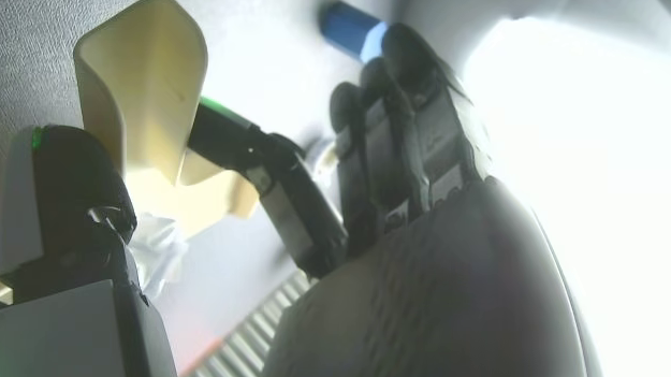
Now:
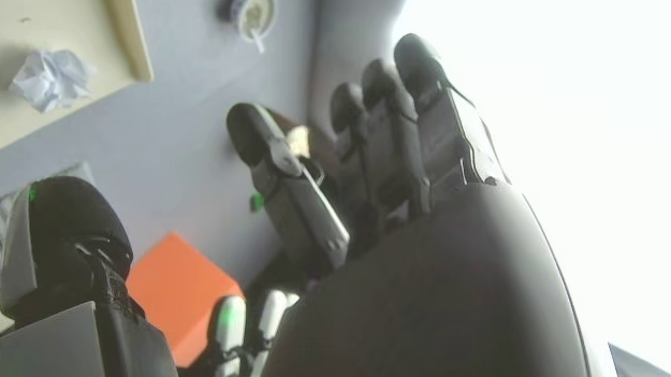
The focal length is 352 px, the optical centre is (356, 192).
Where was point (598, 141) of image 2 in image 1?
[618, 264]
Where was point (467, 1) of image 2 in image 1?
[500, 148]
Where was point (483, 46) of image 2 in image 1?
[514, 182]
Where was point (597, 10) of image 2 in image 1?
[614, 166]
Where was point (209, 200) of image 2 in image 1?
[253, 304]
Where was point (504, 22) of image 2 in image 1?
[533, 166]
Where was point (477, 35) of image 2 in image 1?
[508, 173]
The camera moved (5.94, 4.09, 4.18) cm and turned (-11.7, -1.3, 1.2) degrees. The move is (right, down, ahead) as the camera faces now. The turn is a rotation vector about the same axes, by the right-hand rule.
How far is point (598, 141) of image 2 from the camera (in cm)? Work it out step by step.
Match in image 1: (618, 264)
Lens distortion: small
With the camera's turn undone = (618, 264) rotated by (11.7, 1.3, -1.2) degrees = (626, 186)
Disparity in y = 186 − 141 = 45 px
Pixels from centre = 186 − 192 = -6 px
Depth = (focal length × move down − pixels from centre × move ahead) ÷ disparity = (352 × 4.09 − (-6) × 4.18) ÷ 45 = (1439.68 − (-25.08)) ÷ 45 = 1464.76 ÷ 45 = 32.6 cm
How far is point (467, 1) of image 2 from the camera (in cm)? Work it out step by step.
Match in image 1: (500, 148)
Lens distortion: small
With the camera's turn undone = (500, 148) rotated by (11.7, 1.3, -1.2) degrees = (515, 68)
Disparity in y = 68 − 1 = 67 px
Pixels from centre = 68 − 192 = -124 px
Depth = (focal length × move down − pixels from centre × move ahead) ÷ disparity = (352 × 4.09 − (-124) × 4.18) ÷ 67 = (1439.68 − (-518.32)) ÷ 67 = 1958 ÷ 67 = 29.2 cm
